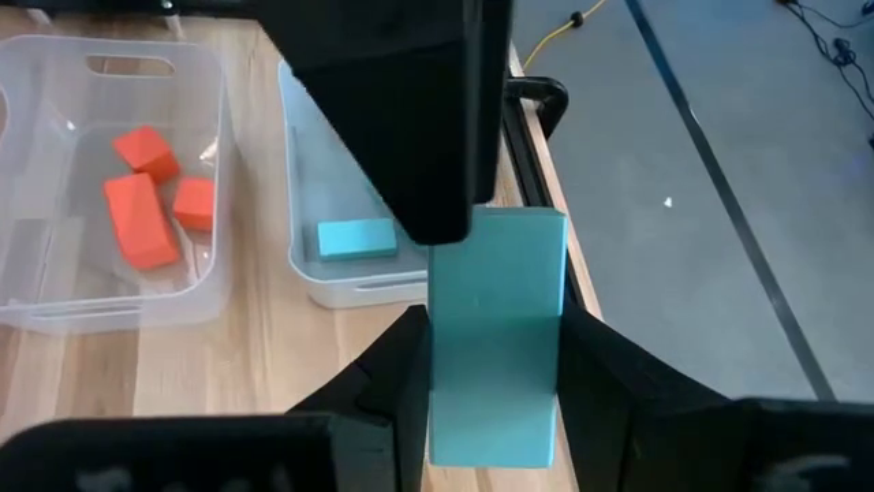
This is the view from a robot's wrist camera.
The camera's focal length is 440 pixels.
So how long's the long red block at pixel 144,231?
Probably 6.8 centimeters.

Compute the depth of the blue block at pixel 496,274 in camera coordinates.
The blue block at pixel 496,274 sits about 9.4 centimeters away.

